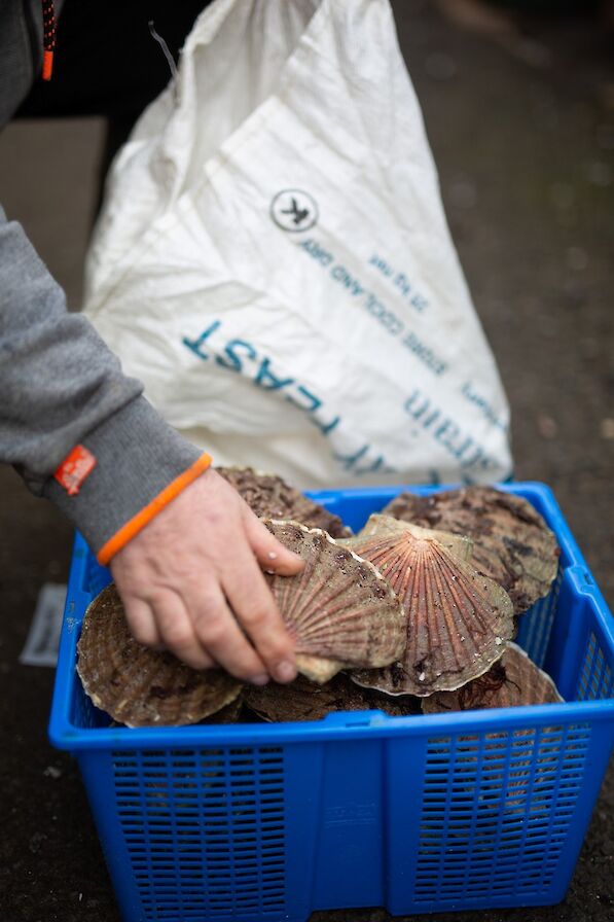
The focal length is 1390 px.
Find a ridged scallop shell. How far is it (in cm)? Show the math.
Position in the image: (436, 612)
Edges: (405, 522), (461, 684)
Size in pixels = sqrt((461 - 405)^2 + (684 - 522)^2) = 171 px
Actual size: about 12.0 cm
Depth = focal length * actual size / size in pixels = 1390 * 12.0 / 171 = 97.5 cm
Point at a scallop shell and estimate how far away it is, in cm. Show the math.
Position in the image: (321, 700)
Edges: (245, 700), (418, 704)
Size in pixels = sqrt((418 - 245)^2 + (704 - 700)^2) = 173 px
Actual size: about 11.5 cm
Depth = focal length * actual size / size in pixels = 1390 * 11.5 / 173 = 92.4 cm
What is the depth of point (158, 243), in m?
1.102
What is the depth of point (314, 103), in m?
1.093
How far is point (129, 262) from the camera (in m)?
1.108
